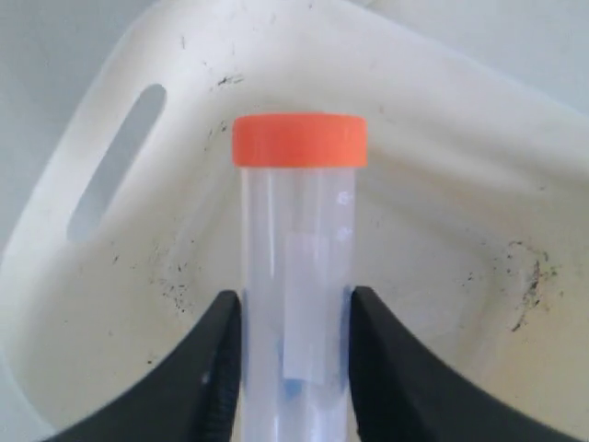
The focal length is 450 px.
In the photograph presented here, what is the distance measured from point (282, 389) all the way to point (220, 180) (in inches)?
7.33

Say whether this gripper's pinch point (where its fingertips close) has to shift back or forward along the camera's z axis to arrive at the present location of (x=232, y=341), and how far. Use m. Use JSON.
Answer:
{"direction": "back", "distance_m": 0.024}

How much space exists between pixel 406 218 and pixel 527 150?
10.4 centimetres

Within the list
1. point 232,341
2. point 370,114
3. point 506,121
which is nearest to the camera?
point 232,341

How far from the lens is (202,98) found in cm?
24.6

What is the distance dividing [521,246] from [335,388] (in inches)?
7.97

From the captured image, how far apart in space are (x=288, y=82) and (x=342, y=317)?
0.561 feet

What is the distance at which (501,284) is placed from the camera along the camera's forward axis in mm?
281

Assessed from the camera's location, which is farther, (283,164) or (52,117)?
(52,117)

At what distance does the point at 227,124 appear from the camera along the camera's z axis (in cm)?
28.6

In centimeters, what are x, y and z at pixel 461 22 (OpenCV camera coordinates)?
(10.8, -11.4, 29.2)

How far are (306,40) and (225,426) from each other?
16.5 cm

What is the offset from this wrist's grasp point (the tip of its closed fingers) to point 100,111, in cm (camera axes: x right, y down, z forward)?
(-7.9, -6.9, 6.8)

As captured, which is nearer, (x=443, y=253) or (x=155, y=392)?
(x=155, y=392)

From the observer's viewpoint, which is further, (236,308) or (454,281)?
(454,281)

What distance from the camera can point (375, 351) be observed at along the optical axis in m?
0.09

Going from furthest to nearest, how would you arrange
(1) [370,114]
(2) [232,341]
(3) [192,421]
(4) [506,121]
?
(1) [370,114] > (4) [506,121] > (2) [232,341] > (3) [192,421]

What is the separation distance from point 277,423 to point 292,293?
0.04 metres

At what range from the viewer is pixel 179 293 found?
0.28 m

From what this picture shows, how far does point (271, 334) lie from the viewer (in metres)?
0.12

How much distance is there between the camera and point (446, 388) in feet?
0.24

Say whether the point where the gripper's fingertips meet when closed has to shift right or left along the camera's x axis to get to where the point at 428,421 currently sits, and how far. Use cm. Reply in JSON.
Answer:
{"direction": "right", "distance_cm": 1.9}

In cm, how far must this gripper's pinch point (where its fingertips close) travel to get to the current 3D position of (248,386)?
2.3

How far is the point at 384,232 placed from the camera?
0.28 m

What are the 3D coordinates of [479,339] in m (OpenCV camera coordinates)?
(0.114, 0.084, 0.279)

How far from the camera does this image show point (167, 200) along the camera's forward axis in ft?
0.93

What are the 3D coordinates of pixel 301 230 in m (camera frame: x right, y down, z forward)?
(0.002, 0.007, 0.114)
